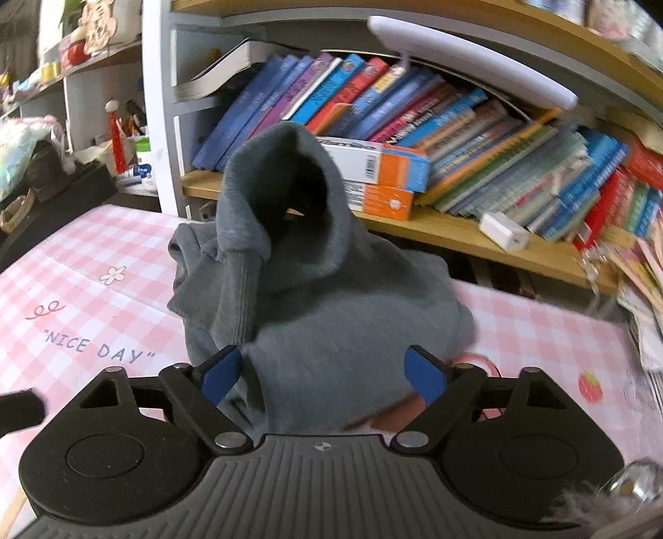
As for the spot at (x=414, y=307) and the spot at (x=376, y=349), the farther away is the spot at (x=414, y=307).
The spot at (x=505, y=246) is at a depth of 13 in.
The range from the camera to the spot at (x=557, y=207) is 13 in.
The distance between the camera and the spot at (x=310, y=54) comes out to 13 in.
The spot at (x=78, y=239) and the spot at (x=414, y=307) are 19 in apart.
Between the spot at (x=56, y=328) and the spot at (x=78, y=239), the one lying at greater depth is the spot at (x=78, y=239).
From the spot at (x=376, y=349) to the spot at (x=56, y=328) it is 13 in.
